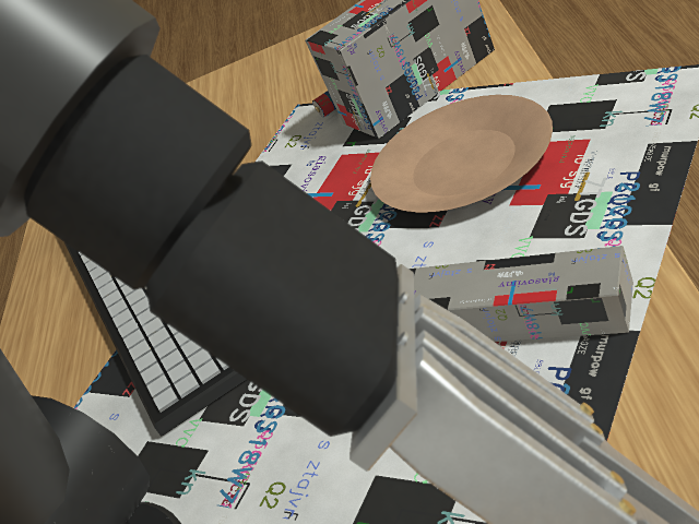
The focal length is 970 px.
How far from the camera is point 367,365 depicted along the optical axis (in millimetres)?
230

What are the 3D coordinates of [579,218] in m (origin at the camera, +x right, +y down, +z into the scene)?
(0.176, -0.033, 0.744)

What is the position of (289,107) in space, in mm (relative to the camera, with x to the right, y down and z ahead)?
(-66, -170, 1072)

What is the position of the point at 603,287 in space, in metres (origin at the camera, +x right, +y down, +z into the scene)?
(0.164, 0.017, 0.628)

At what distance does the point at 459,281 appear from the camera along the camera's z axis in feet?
2.253

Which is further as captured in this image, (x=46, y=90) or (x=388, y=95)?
(x=388, y=95)

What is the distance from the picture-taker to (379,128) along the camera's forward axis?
3.094 ft

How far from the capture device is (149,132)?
24.4 centimetres

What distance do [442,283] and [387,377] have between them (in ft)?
1.518

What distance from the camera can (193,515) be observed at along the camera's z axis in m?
0.665

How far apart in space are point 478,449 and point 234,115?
90.2cm

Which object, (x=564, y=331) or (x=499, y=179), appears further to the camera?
(x=499, y=179)

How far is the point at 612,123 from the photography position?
2.690ft

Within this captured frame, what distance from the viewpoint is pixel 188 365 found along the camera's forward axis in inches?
30.30

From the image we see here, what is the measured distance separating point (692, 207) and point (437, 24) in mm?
944

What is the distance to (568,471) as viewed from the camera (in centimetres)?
25.3

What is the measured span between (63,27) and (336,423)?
116 mm

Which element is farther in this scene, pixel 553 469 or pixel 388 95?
pixel 388 95

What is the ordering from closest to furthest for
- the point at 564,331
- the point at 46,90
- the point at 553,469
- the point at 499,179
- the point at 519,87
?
the point at 46,90 → the point at 553,469 → the point at 564,331 → the point at 499,179 → the point at 519,87

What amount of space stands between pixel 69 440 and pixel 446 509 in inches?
8.88

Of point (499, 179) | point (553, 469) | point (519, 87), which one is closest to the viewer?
point (553, 469)

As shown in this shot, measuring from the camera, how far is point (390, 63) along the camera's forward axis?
925mm
